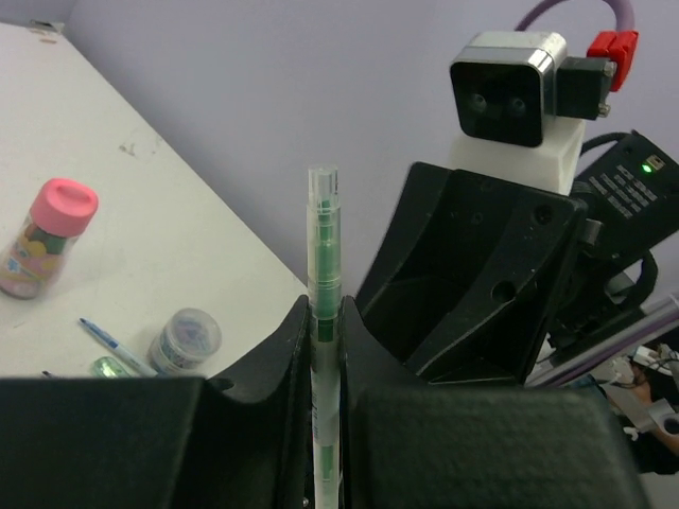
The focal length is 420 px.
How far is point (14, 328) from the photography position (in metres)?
0.362

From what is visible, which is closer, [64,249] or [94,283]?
[64,249]

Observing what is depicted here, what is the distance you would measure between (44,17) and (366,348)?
90.9 cm

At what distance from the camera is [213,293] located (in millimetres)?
566

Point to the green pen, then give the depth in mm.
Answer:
(324,244), 116 mm

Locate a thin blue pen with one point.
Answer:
(106,339)

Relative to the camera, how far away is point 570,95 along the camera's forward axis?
0.537 ft

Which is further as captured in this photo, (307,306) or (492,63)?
(492,63)

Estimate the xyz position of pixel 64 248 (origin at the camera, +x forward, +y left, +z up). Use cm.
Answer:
(36.0, 24.8, 0.8)

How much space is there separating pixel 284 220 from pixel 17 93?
415mm

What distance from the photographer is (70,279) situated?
42.9 centimetres

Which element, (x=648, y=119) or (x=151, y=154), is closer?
(x=648, y=119)

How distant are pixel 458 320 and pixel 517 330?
0.035 m

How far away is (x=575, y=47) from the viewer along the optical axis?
21.58 inches

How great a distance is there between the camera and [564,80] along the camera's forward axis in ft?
0.527

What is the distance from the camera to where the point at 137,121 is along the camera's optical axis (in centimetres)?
69.6

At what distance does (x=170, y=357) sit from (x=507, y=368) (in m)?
0.354

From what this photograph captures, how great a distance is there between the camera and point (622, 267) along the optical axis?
0.754 ft

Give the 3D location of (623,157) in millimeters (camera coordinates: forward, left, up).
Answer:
(212, -144, 52)

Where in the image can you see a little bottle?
(48, 239)

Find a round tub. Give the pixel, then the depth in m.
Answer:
[186, 337], 0.430 m
